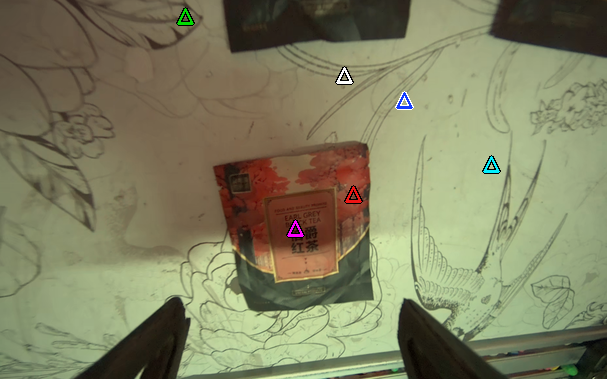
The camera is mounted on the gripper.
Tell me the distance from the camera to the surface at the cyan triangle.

13.5 centimeters

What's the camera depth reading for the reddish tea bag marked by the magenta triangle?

12.3 centimeters

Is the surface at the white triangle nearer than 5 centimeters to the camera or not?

No

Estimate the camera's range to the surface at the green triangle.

8.4 centimeters

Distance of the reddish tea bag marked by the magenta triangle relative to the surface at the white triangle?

7.7 centimeters

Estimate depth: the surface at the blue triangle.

11.2 centimeters

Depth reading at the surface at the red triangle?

12.2 centimeters

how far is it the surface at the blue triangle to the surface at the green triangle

10.4 centimeters

